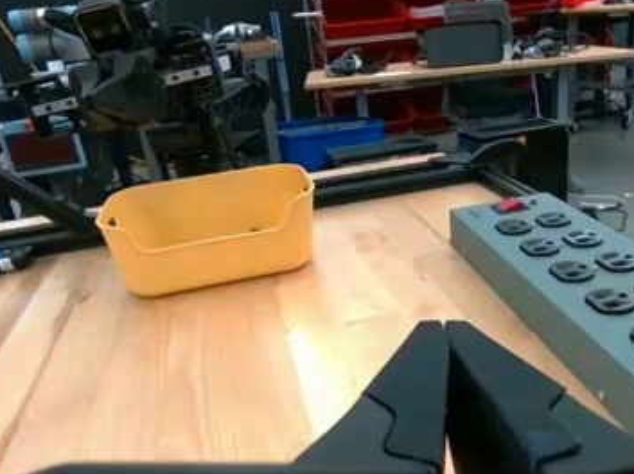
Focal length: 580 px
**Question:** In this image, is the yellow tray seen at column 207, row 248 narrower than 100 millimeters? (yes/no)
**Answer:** no

